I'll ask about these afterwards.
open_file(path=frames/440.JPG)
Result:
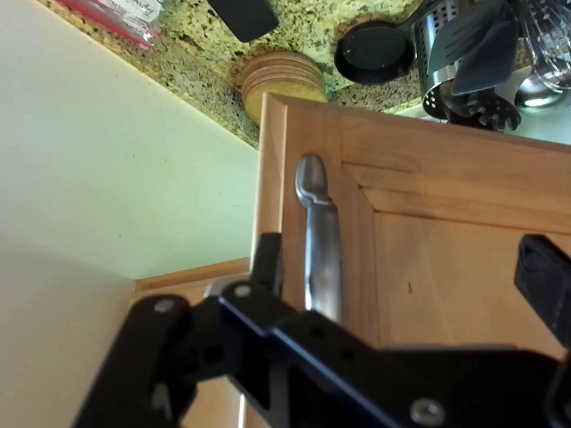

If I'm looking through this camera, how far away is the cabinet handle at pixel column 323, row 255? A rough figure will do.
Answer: 0.17 m
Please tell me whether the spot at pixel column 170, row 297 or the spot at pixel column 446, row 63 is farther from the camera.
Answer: the spot at pixel column 446, row 63
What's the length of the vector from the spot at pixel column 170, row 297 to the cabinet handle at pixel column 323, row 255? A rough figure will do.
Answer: 0.07 m
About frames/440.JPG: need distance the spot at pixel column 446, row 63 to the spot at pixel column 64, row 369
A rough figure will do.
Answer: 0.67 m
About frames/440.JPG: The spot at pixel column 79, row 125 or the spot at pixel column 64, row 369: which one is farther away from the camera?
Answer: the spot at pixel column 79, row 125
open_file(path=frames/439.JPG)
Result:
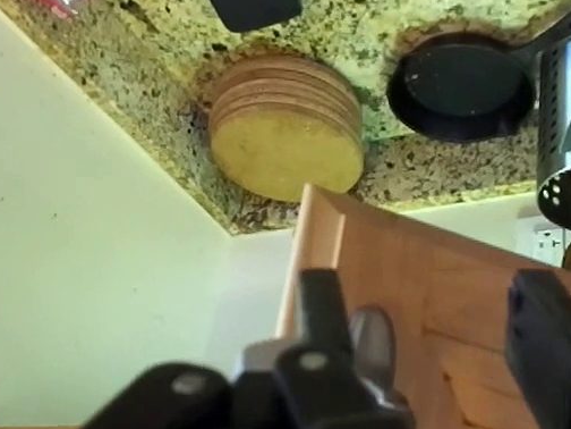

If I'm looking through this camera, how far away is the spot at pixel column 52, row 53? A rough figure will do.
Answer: 0.92 m
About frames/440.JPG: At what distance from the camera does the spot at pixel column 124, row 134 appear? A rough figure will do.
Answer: 0.81 m
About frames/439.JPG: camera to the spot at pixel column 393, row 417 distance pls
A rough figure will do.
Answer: 0.10 m
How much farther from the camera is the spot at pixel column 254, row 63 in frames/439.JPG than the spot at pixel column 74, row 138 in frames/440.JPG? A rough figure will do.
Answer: 0.27 m
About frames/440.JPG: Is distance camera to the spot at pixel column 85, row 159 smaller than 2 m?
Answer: yes
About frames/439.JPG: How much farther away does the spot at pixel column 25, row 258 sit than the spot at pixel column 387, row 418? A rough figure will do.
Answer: 0.73 m
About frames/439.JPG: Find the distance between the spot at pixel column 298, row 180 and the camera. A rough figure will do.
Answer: 1.05 m
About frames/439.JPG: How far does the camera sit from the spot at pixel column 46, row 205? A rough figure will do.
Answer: 0.87 m
